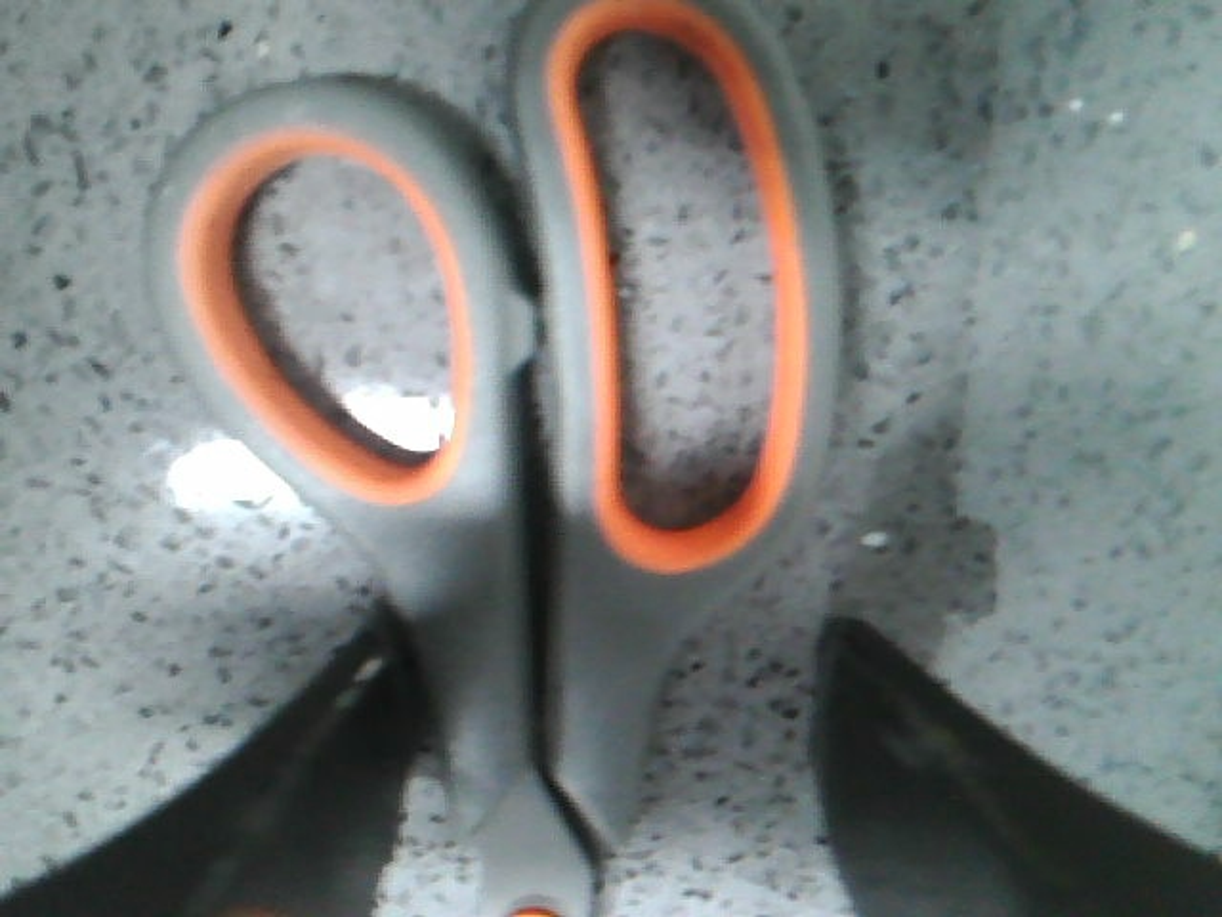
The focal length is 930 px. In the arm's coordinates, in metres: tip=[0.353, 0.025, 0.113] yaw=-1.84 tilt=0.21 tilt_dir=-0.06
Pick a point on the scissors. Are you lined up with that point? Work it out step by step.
Scissors: pixel (562, 663)
Where the gripper would land: (623, 692)
Error right in the picture: about -0.008 m
Error up in the picture: about 0.004 m
Picture right, in the arm's axes = (cos(yaw), sin(yaw)) = (cos(-1.84), sin(-1.84)) = (-0.266, -0.964)
Picture up, in the arm's axes = (-sin(yaw), cos(yaw)) = (0.964, -0.266)
Move = error right * picture right + error up * picture up = -0.008 * (-0.266, -0.964) + 0.004 * (0.964, -0.266) = (0.006, 0.007) m
Target = tip + move = (0.353, 0.025) + (0.006, 0.007) = (0.359, 0.032) m
Distance to move = sqrt(0.006^2 + 0.007^2) = 0.009 m
Lined up (within 0.02 m)? 0.009 < 0.02, so yes
